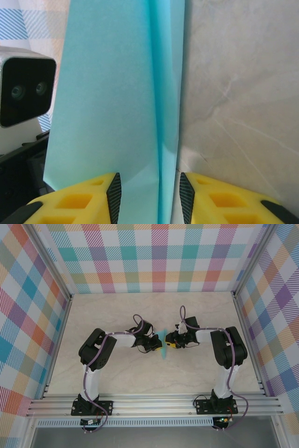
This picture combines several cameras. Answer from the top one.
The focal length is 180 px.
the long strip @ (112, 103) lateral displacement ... 2 cm to the left.
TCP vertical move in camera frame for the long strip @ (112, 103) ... Up.
